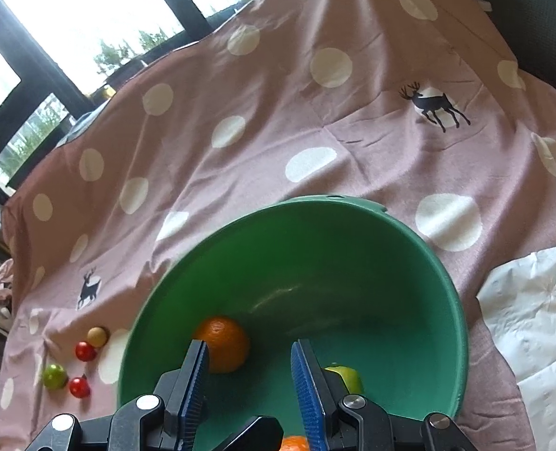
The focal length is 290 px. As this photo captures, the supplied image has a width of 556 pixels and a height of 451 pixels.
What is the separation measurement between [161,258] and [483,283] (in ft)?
0.995

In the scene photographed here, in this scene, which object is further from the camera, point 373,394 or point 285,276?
point 285,276

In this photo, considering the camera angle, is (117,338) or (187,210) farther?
(187,210)

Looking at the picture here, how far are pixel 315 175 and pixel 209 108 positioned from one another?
0.890 ft

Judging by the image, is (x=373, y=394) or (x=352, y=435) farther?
(x=373, y=394)

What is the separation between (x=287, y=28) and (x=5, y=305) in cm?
96.2

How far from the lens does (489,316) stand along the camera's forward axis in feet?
0.507

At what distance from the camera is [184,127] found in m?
0.474

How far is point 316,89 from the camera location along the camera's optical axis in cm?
41.1

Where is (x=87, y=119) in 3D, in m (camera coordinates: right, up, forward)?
(-0.428, 0.268, 0.545)

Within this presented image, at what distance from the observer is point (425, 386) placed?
0.130 metres

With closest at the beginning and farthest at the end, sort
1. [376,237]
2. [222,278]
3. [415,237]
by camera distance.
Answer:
[415,237] < [376,237] < [222,278]

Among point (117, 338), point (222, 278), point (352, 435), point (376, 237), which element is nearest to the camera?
point (352, 435)

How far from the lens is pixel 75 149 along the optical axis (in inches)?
19.53

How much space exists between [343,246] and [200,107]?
0.405 meters

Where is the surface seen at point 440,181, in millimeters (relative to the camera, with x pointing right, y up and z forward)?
(160, 48, 256)

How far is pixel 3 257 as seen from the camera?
859 mm

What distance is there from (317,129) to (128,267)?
1.078 ft

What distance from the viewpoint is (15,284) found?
526mm

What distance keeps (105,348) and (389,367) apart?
31.8 cm

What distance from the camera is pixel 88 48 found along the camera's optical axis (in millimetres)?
876

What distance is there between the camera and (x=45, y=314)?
1.242ft

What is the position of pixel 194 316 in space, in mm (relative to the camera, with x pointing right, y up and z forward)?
(-64, -69, 210)
